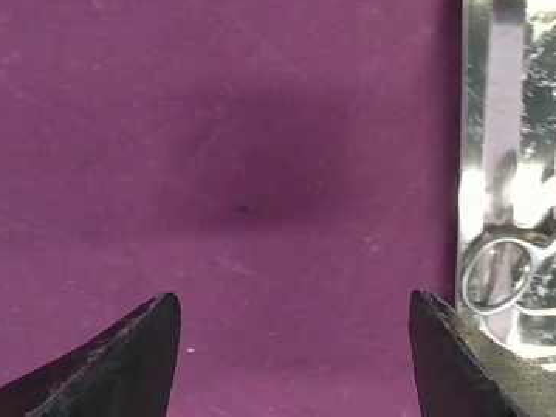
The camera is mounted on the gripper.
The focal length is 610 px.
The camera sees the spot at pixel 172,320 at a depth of one hundred forty-four millimetres.
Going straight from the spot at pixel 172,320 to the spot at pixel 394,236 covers seventy-eight millimetres.
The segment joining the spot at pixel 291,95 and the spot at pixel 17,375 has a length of one hundred twenty-eight millimetres.
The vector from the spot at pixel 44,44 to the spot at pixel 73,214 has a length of forty-nine millimetres.
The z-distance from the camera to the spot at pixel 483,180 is one hundred seventy-eight millimetres.
